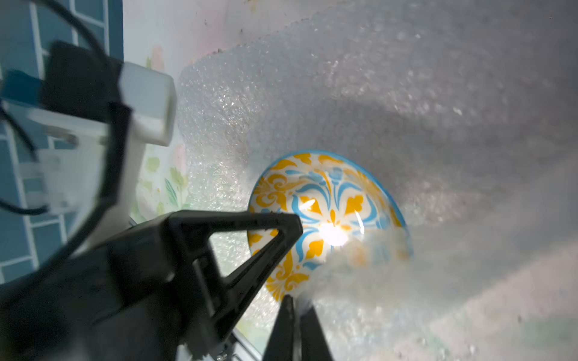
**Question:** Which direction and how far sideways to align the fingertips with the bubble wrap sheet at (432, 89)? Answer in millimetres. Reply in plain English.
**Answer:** 95 mm to the right, roughly.

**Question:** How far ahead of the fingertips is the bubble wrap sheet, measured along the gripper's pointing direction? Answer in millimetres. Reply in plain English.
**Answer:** About 87 mm, forward only.

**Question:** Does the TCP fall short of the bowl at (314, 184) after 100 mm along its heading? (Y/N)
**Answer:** N

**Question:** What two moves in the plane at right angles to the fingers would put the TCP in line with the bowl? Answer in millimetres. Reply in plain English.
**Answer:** The move is 18 mm to the right and 15 mm up.

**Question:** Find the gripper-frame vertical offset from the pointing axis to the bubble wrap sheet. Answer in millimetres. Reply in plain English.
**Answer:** Offset is 80 mm up.

